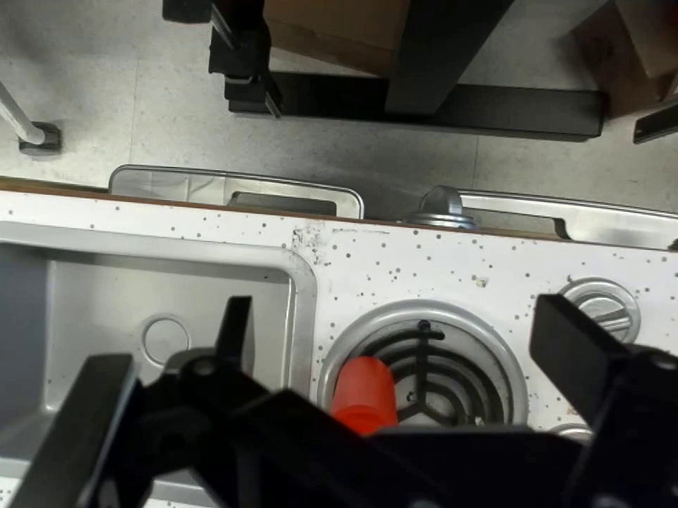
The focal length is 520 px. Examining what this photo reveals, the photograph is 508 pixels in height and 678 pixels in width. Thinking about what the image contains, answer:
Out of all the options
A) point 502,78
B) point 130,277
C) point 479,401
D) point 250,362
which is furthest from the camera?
point 502,78

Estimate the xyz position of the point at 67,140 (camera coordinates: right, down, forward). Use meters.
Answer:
(-0.496, -0.209, 0.922)

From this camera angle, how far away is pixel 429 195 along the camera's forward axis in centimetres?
40.0

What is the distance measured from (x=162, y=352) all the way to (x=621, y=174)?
785mm

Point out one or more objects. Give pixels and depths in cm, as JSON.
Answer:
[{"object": "bottle", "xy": [363, 387], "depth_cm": 28.1}, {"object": "sink", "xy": [304, 310], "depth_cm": 34.7}]

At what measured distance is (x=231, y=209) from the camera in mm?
359

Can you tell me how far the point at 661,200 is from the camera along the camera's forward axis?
2.875 ft

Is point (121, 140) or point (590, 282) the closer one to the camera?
point (590, 282)

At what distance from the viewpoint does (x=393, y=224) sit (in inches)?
13.97

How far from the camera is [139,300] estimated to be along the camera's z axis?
0.427 meters

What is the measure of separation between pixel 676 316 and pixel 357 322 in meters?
0.198

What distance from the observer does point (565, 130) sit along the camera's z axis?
33.49 inches

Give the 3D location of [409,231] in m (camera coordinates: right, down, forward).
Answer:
(0.046, -0.015, 0.345)

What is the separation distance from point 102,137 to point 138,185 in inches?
20.12

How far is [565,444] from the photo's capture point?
0.097 meters

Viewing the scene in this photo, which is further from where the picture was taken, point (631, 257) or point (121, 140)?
point (121, 140)

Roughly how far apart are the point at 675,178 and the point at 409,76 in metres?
0.514

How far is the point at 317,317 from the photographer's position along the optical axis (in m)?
0.350
